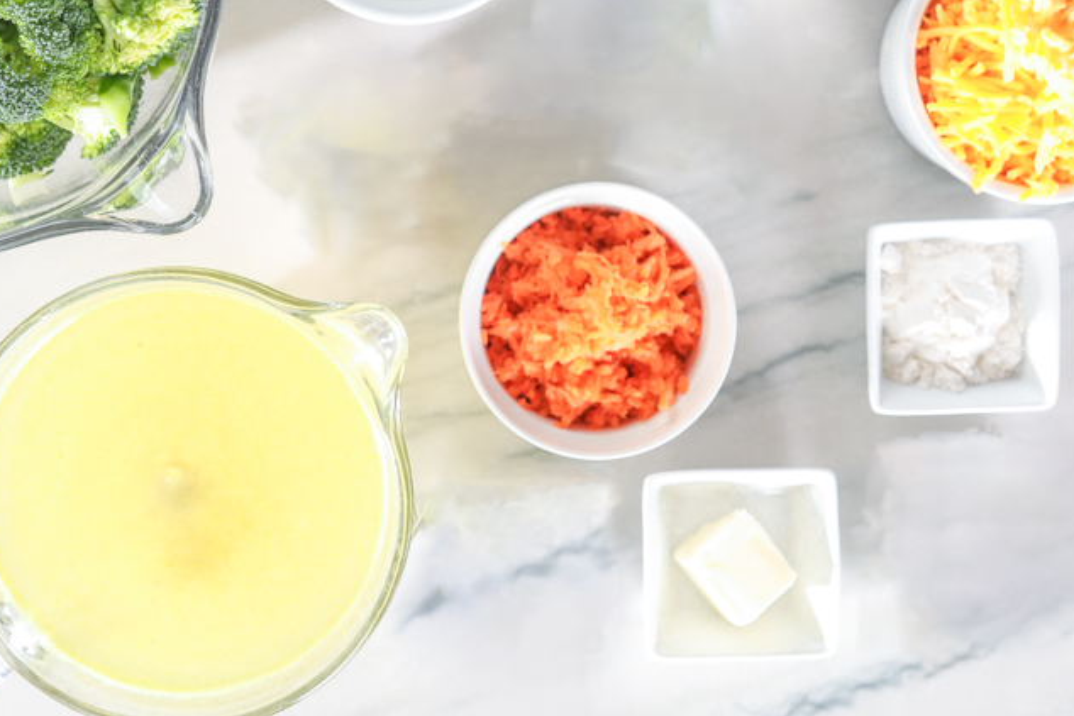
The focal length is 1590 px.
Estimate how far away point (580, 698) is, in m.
0.62
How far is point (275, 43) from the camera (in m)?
0.60
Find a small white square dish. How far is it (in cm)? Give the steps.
Location: (788, 532)
Edge pixels: (646, 566), (841, 559)
Size in the image = sqrt((841 - 646)**2 + (566 - 559)**2) = 195 px
True size ~ 7.2 cm
Depth = focal length * true size / size in the image = 1590 * 7.2 / 195 = 58.7 cm
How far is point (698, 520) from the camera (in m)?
0.59
